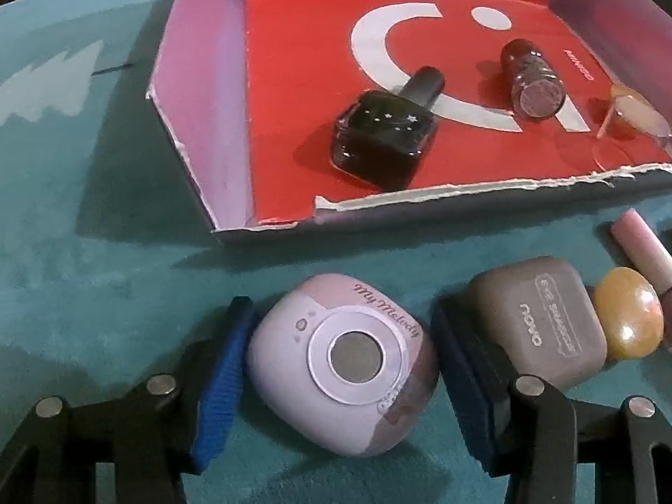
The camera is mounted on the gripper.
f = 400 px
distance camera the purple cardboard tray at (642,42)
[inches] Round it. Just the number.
9
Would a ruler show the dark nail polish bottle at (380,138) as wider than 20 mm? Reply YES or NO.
YES
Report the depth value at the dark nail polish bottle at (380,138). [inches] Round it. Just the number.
6
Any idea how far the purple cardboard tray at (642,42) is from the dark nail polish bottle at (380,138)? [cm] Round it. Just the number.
26
